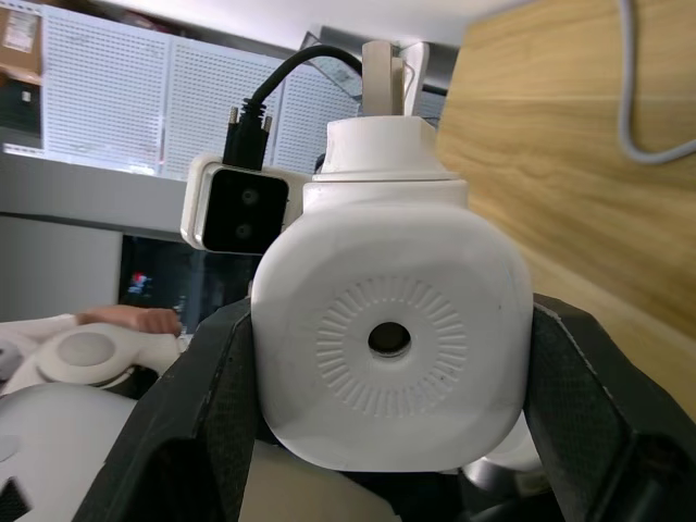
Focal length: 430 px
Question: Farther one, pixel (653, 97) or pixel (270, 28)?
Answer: pixel (270, 28)

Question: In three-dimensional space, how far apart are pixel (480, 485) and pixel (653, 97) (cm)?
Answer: 34

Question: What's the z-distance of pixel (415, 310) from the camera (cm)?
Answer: 8

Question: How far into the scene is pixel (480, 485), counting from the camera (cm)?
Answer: 38

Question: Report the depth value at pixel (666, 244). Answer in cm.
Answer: 27

